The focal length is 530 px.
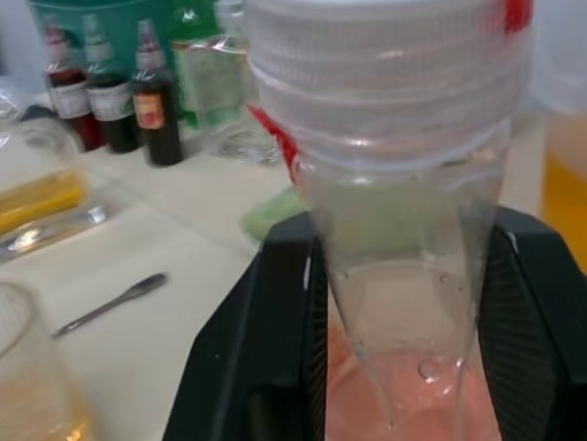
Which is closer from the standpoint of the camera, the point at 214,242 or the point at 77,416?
the point at 77,416

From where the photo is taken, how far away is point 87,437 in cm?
28.7

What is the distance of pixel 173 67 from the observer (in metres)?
0.60

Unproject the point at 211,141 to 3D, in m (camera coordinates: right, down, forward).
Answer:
(-0.086, -0.084, 0.569)

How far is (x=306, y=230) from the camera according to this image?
81mm

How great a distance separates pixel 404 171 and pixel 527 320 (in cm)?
2.4

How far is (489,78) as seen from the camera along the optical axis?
0.06 metres

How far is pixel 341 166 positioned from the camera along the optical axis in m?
0.07

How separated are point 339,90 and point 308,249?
0.03 m

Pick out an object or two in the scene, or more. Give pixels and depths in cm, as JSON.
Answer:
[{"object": "pale pink juice", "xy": [414, 426], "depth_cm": 9.9}]

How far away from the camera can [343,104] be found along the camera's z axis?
6.0cm

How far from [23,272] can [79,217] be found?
0.233 ft

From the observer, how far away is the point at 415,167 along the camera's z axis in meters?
0.06

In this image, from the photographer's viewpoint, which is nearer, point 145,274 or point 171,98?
point 145,274

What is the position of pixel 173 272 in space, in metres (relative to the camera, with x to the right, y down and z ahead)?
(-0.089, 0.038, 0.410)

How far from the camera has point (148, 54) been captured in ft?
1.69

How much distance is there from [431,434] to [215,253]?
0.34 m

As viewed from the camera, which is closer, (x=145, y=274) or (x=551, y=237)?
(x=551, y=237)
